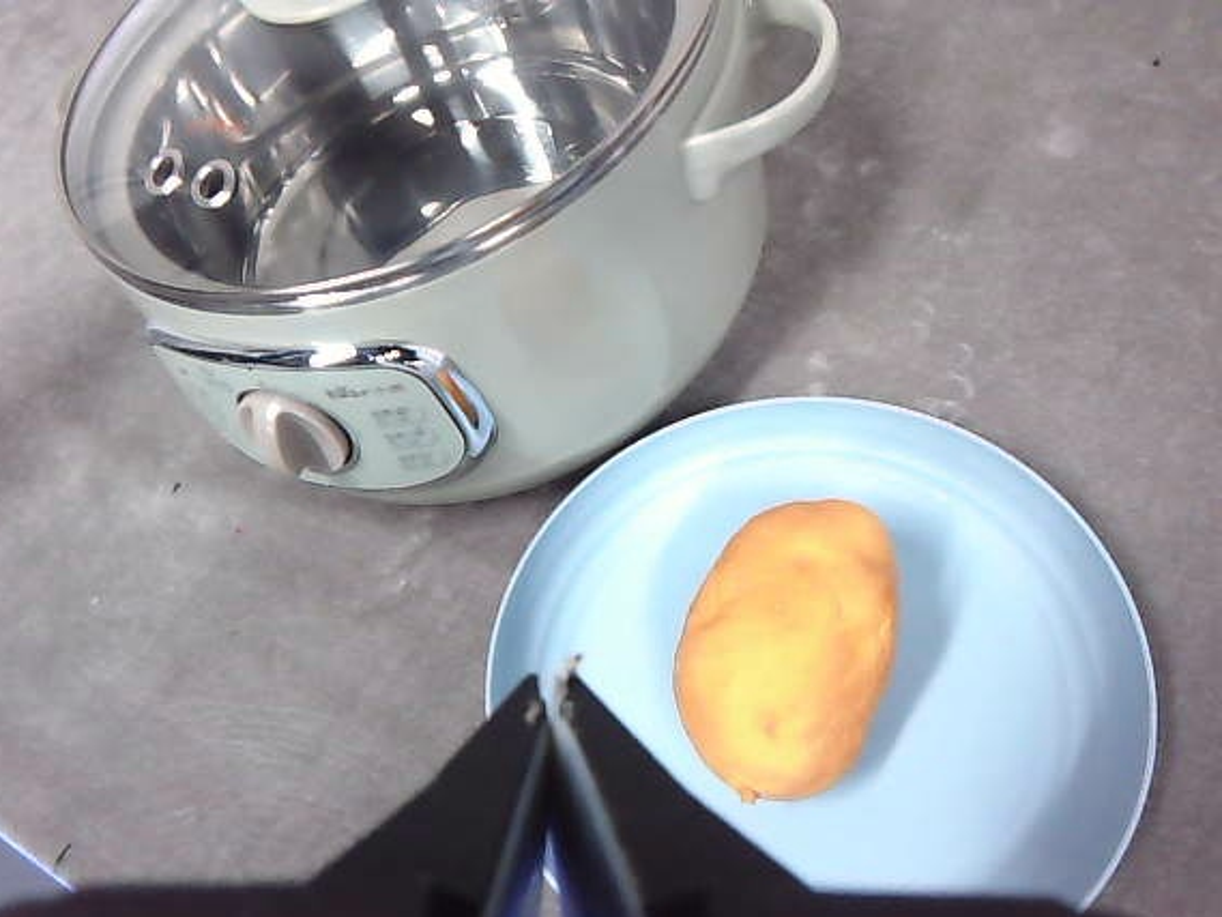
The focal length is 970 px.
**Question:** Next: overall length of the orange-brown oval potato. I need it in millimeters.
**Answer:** 86 millimetres

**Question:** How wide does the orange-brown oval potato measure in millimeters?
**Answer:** 61 millimetres

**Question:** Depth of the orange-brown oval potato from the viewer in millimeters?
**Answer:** 274 millimetres

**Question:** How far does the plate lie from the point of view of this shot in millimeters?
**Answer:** 294 millimetres

